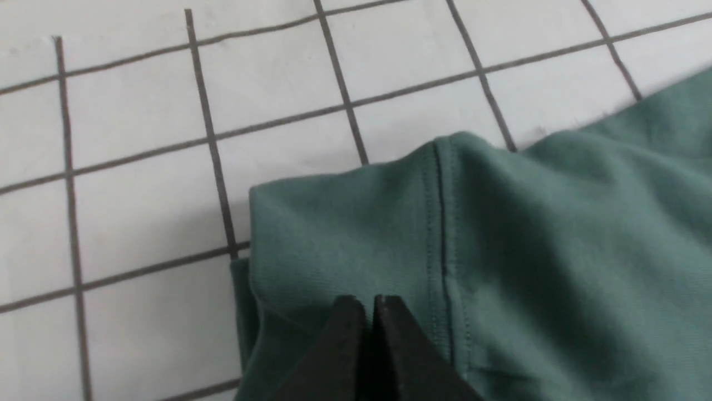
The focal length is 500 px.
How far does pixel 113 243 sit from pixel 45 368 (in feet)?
0.126

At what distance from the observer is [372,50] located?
173 mm

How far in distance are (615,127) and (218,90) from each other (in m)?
0.130

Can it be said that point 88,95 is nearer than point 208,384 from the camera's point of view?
No

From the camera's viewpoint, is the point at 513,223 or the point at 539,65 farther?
the point at 539,65

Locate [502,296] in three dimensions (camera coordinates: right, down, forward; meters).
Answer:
(0.041, 0.025, 0.142)

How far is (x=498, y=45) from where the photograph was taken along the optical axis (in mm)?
173

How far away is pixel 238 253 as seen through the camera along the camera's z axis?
15.1cm

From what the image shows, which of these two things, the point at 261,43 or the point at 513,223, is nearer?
the point at 513,223

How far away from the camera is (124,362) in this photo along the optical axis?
0.459 feet

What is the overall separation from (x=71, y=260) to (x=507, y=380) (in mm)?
130

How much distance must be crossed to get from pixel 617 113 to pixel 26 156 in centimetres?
19.1

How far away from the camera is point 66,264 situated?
150mm

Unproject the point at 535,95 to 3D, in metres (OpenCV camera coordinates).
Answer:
(0.058, -0.037, 0.166)

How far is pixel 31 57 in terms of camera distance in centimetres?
17.7

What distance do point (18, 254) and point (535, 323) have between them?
15.3cm

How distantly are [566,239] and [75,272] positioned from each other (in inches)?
5.58

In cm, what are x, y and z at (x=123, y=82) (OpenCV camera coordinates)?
(-7.9, -4.2, 17.1)

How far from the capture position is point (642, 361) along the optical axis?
0.132 meters

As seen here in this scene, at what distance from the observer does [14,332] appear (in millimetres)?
143

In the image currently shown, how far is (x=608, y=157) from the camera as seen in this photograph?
155 mm
